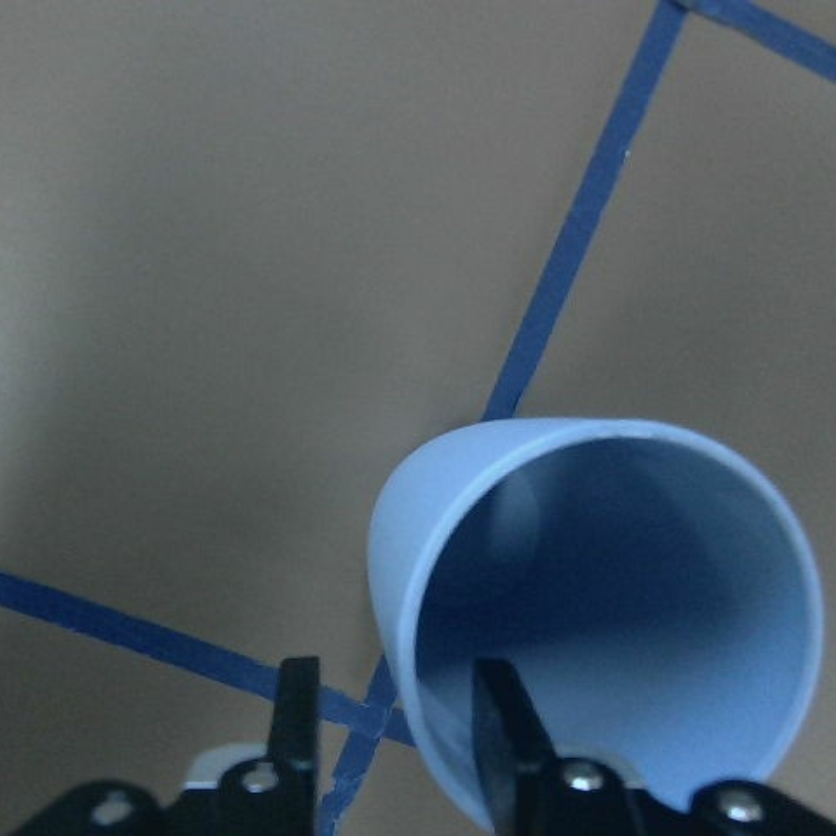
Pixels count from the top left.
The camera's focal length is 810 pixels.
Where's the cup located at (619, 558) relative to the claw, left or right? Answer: Right
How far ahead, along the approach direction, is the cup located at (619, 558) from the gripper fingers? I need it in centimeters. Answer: 5.4 centimeters
